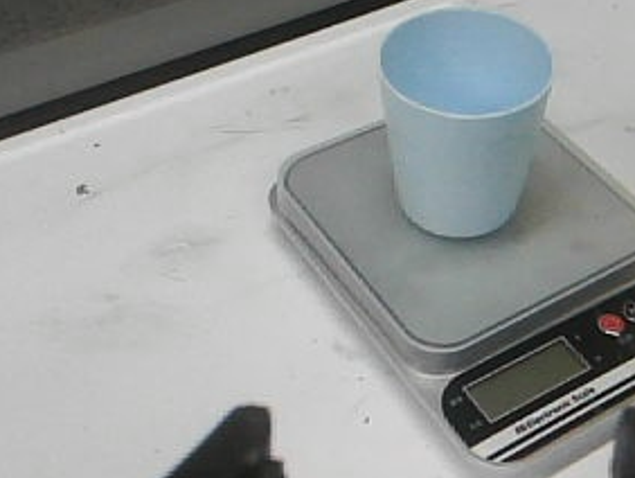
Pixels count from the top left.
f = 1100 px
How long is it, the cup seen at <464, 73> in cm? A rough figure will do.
10
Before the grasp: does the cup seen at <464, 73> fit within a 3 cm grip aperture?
no
